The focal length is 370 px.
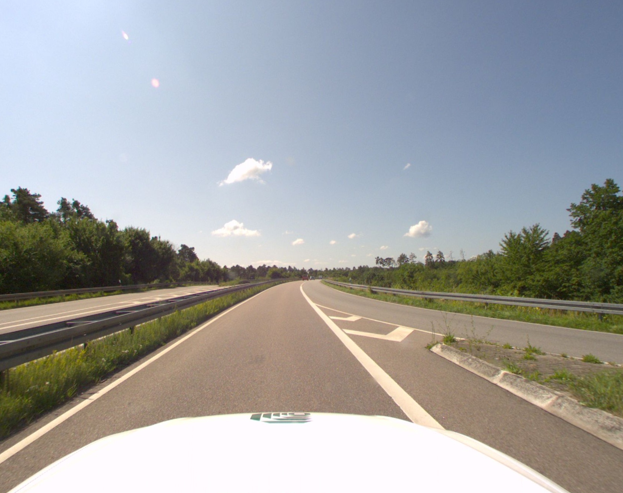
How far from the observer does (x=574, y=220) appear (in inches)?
1233

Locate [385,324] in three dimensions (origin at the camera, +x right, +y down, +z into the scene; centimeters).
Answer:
(213, 234, 1112)

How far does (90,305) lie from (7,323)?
782 centimetres

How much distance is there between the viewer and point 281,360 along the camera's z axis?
6.32 m

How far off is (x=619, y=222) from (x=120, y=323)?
29.7 meters

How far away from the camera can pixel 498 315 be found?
47.9 feet

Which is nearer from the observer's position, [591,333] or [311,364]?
[311,364]

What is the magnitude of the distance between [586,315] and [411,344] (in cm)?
788

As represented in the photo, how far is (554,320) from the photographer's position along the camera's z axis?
12904 mm

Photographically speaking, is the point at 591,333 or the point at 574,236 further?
the point at 574,236

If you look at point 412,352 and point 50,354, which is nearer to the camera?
point 50,354

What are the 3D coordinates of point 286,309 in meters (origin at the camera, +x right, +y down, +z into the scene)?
(-1.22, 2.80, 16.11)

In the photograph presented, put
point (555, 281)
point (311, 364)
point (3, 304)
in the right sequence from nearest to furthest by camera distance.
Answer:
point (311, 364)
point (3, 304)
point (555, 281)

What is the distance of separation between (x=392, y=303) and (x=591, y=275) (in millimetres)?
15352

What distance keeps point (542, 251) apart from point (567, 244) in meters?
5.94

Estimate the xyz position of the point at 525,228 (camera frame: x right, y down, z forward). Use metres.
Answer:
(19.67, -1.53, 36.86)

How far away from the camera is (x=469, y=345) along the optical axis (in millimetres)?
7260

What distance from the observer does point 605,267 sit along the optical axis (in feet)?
90.0

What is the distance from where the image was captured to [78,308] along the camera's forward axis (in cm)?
1693

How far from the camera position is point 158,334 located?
27.4ft

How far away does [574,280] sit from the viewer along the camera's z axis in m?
28.7

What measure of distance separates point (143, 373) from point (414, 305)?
53.4ft

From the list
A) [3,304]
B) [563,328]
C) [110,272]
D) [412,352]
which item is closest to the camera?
[412,352]
